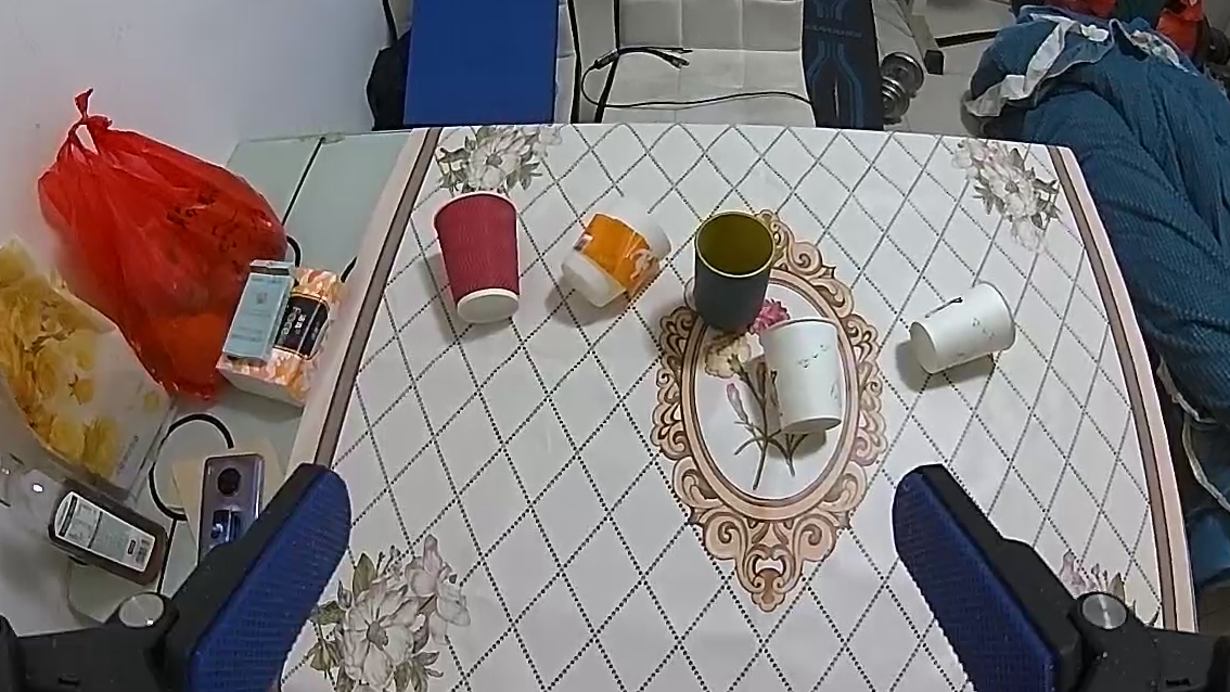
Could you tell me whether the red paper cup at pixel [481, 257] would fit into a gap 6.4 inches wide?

yes

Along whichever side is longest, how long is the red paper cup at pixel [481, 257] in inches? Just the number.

5.1

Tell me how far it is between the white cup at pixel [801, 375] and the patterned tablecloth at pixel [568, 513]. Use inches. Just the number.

8.8

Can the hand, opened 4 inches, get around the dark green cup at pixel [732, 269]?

yes

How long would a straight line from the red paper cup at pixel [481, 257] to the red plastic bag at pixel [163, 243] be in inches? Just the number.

13.1

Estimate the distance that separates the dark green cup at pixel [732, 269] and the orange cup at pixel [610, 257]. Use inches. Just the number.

4.4

